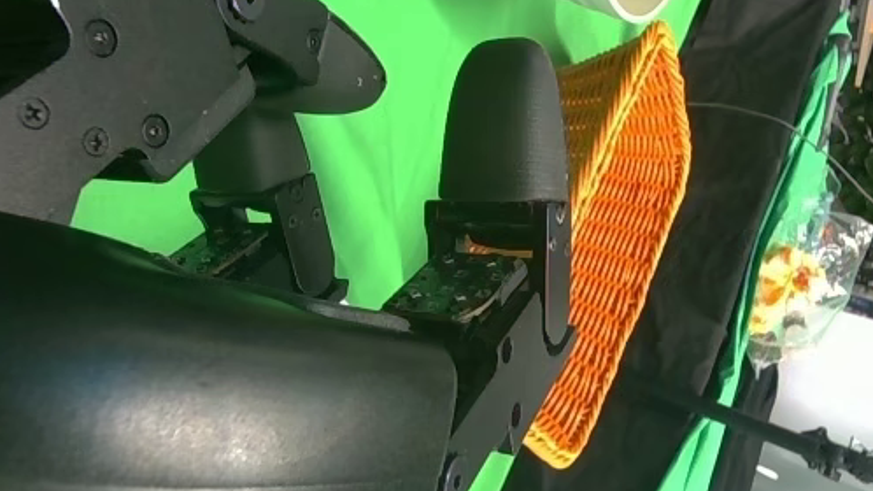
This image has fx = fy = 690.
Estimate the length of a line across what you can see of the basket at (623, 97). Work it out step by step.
True size ≈ 27.8 cm
Edges: (596, 419), (631, 42)
Size in pixels = sqrt((631 - 596)^2 + (419 - 42)^2) = 379 px
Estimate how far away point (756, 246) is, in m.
1.00
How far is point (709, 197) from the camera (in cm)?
105.0
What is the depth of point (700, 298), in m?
1.00
